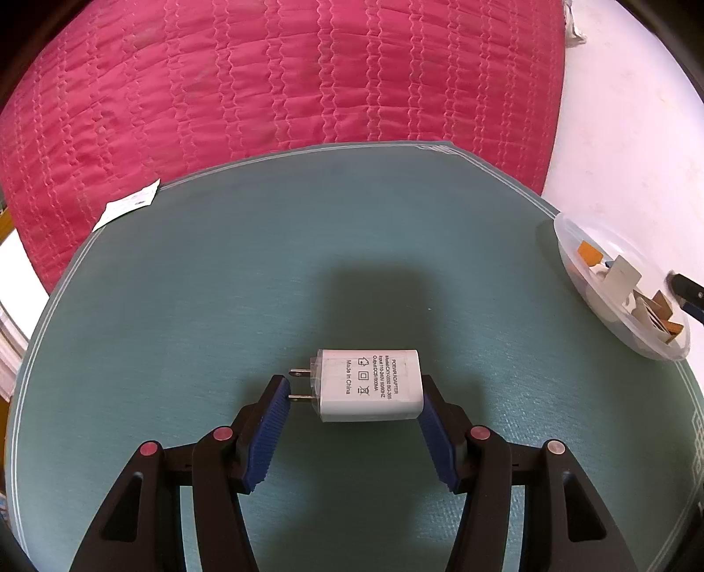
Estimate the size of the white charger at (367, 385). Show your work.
True size ≈ 4.6 cm
Edge pixels: (311, 385), (421, 385)
Size in pixels = 421 - 311 = 110 px
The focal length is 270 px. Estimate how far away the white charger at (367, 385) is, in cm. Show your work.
Distance = focal length * true size / size in pixels = 270 * 4.6 / 110 = 11.3 cm
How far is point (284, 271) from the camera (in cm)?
21.4
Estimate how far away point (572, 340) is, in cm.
16.4
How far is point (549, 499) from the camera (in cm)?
4.3
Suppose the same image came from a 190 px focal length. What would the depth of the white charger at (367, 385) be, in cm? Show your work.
Distance = focal length * true size / size in pixels = 190 * 4.6 / 110 = 7.9 cm
